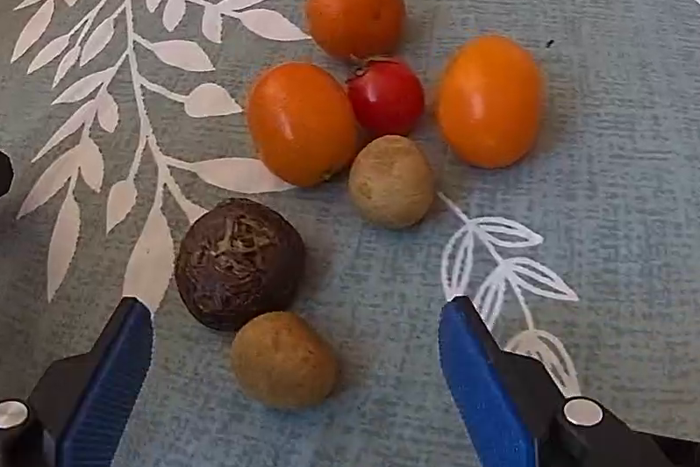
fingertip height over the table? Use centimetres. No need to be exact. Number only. 2
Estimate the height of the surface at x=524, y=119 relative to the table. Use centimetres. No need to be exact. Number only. 2
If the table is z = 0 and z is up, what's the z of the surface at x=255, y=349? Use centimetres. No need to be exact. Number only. 2
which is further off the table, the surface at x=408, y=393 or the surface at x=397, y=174 surface at x=397, y=174
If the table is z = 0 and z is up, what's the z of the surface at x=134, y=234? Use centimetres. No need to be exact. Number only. 0
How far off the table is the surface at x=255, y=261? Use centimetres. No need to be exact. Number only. 2
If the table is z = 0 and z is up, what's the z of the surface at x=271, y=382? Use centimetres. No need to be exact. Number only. 2
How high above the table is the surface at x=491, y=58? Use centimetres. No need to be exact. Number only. 3
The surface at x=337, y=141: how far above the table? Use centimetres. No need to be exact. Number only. 2
